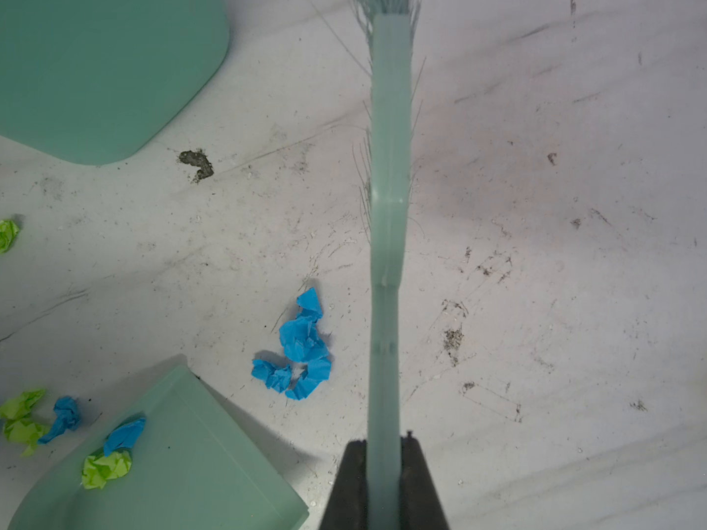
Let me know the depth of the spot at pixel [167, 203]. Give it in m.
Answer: 0.291 m
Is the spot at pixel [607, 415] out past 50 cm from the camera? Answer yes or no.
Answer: No
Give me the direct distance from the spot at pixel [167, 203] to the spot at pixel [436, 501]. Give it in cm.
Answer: 29.6 cm
